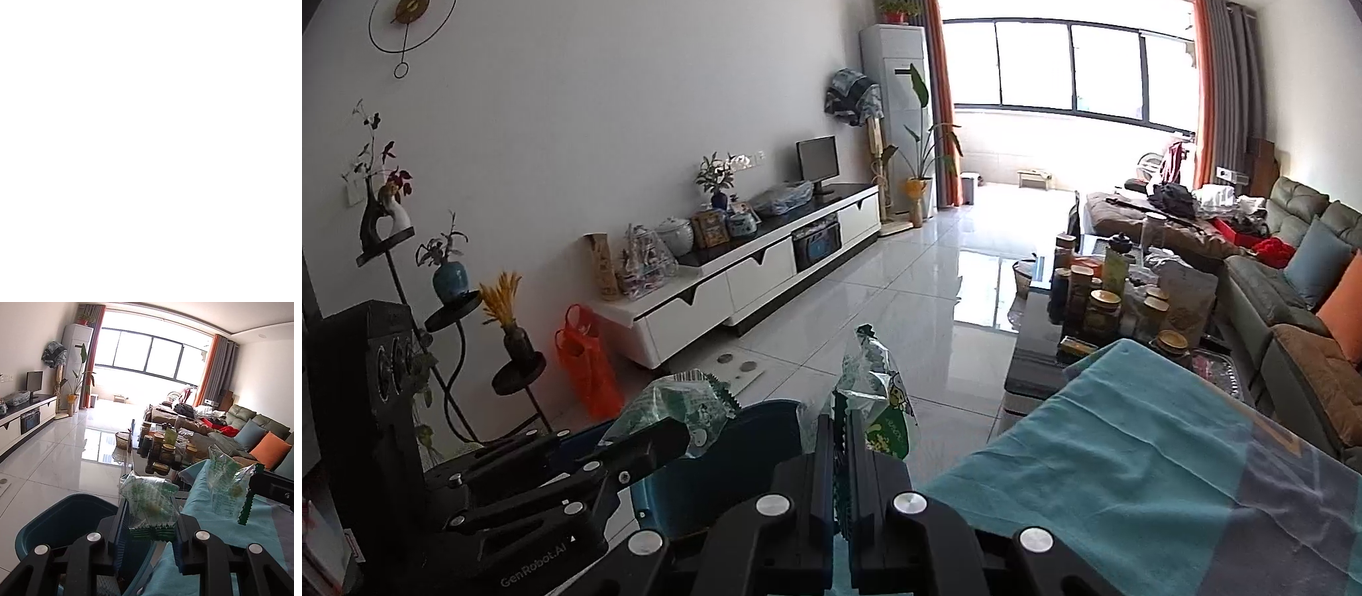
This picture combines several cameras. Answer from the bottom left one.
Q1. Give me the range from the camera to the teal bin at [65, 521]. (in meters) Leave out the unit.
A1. 0.289

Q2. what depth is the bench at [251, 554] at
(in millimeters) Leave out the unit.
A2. 56

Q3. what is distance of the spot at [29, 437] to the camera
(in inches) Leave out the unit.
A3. 71.5

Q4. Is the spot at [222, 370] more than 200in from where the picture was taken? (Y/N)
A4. N

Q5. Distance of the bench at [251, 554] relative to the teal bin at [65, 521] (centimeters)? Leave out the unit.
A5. 32.1

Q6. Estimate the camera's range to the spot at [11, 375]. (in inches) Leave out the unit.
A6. 61.0

